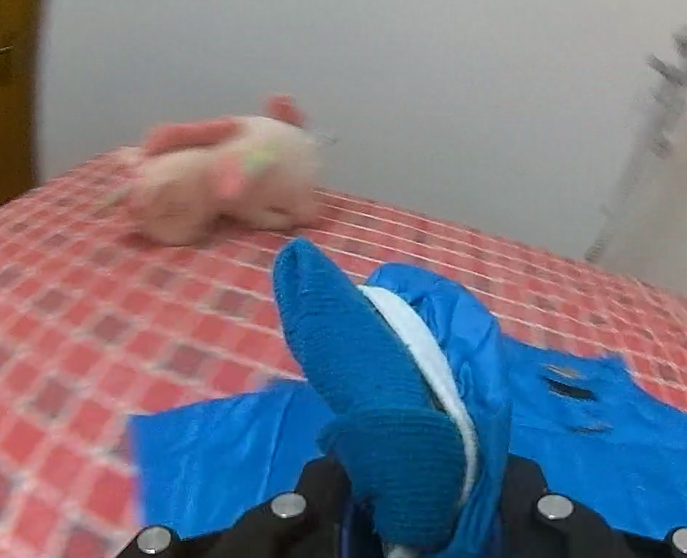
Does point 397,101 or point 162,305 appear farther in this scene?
point 397,101

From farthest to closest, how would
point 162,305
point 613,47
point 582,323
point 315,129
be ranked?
point 315,129 → point 613,47 → point 582,323 → point 162,305

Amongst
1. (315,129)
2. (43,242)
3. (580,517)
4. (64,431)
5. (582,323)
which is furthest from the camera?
(315,129)

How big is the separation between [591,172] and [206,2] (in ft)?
3.730

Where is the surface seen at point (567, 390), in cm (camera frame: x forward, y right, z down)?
(42.9, 23.7, 11.8)

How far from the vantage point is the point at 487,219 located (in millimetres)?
1141

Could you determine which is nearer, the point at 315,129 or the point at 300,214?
the point at 300,214

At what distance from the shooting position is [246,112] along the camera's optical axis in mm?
1160

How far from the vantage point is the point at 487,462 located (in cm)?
8.0

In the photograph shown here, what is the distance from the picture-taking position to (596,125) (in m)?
0.956

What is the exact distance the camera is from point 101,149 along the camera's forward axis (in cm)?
131.5

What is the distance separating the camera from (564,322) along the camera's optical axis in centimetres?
57.0

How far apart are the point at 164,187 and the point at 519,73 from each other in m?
0.865

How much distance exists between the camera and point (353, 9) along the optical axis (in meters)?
0.977

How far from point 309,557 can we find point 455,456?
0.032m

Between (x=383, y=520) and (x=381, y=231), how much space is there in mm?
646

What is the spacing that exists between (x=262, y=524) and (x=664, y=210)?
4.287 ft

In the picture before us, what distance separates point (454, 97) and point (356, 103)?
0.246 meters

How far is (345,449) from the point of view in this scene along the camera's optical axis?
0.259 ft

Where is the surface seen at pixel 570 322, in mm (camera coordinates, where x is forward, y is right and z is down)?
(574, 317, 58)

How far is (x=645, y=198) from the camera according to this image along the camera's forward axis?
100.2 cm

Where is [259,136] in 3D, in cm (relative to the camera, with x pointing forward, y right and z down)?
(57.9, -11.7, -19.1)
